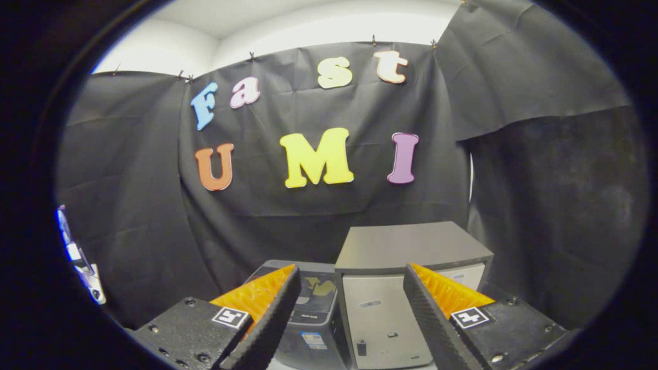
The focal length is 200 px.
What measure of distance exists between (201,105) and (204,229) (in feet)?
3.20

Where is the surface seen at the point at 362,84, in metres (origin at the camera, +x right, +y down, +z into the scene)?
(0.159, -0.619, 0.940)

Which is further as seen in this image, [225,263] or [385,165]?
[225,263]

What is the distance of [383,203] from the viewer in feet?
3.21

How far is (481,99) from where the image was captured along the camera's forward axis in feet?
1.94

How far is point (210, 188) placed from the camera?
1110 millimetres

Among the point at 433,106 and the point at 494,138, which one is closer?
the point at 494,138

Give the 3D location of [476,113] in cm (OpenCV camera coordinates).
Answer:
(63.3, -37.4, 64.6)

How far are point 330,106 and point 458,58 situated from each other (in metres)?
0.76

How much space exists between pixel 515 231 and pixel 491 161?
36.8 centimetres

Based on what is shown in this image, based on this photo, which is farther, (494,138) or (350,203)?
(350,203)

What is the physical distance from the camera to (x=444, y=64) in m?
0.79

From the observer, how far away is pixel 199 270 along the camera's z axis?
3.457 ft

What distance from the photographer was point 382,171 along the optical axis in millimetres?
948

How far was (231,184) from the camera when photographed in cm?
109.2

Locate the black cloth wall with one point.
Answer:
[139, 211]

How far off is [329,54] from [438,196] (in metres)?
1.12

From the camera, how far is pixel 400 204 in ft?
3.16
